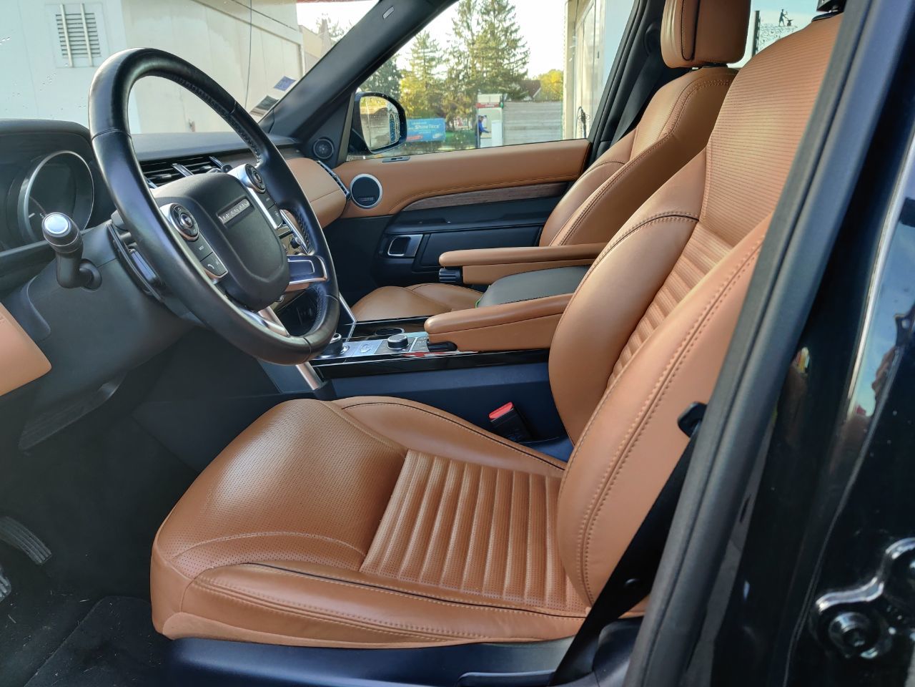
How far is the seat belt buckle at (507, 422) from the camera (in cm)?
112.7
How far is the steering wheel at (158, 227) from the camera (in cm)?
81.4
